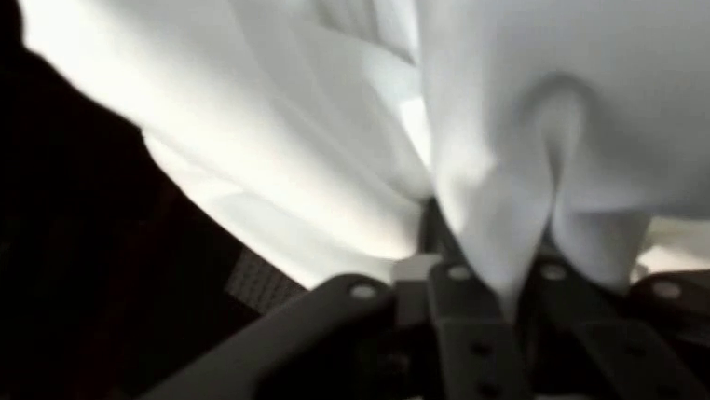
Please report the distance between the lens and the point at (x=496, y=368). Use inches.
The depth is 3.7 inches.
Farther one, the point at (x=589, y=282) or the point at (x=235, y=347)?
I think the point at (x=589, y=282).
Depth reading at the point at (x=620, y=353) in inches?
About 3.9 inches.
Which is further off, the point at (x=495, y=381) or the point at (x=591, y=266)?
It's the point at (x=591, y=266).
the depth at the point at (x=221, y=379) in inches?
Looks like 3.9 inches.
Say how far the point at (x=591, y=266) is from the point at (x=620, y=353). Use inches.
Somewhere around 1.4 inches.
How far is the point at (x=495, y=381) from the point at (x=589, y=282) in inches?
About 1.8 inches apart.
